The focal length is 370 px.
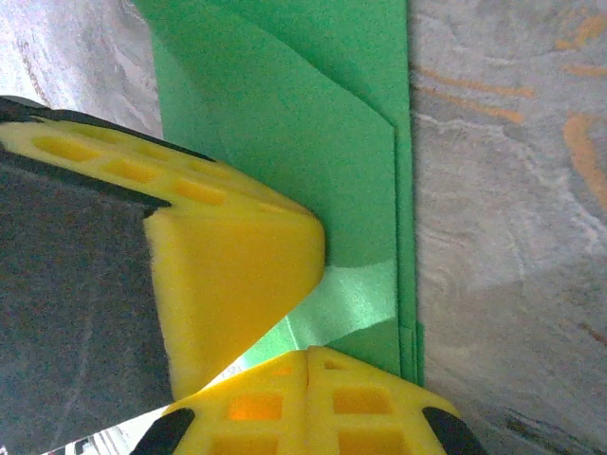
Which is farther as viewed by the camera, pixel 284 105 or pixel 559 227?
pixel 284 105

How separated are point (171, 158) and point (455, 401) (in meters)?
0.08

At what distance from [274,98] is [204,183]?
0.03m

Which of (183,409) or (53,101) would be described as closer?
(183,409)

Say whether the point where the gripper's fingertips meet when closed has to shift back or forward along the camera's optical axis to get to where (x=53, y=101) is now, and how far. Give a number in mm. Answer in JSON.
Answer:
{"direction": "forward", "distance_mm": 117}

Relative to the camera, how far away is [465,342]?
0.218 ft

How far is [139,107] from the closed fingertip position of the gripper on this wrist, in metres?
0.11

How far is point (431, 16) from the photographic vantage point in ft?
0.20

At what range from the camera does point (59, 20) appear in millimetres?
179

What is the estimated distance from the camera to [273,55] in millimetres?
83

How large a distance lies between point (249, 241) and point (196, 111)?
0.205 feet

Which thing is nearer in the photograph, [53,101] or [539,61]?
[539,61]

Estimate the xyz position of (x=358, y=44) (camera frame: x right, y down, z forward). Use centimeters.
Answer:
(1.0, -3.4, 6.9)

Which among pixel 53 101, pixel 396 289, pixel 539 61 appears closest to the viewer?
pixel 539 61

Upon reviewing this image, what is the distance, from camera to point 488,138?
58mm

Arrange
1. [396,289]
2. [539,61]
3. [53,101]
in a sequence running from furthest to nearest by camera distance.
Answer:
1. [53,101]
2. [396,289]
3. [539,61]

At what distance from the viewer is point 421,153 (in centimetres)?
6.6

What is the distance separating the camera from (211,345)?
6.5 cm

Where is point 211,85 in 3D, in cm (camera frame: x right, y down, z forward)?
(-2.5, -3.9, 10.1)

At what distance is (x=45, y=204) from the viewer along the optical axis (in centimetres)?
5.1

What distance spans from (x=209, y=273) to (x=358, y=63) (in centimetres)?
4.7

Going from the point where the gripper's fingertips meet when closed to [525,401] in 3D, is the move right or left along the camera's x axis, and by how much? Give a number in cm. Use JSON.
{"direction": "right", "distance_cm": 3.6}

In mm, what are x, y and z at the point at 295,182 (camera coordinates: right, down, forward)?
(-2, -11, 86)

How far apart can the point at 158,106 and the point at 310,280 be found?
8.8cm

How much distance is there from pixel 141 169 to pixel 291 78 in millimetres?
37

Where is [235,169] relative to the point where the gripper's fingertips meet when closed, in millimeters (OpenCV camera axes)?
(-20, -51, 7)

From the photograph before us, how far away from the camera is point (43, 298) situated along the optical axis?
0.06 metres
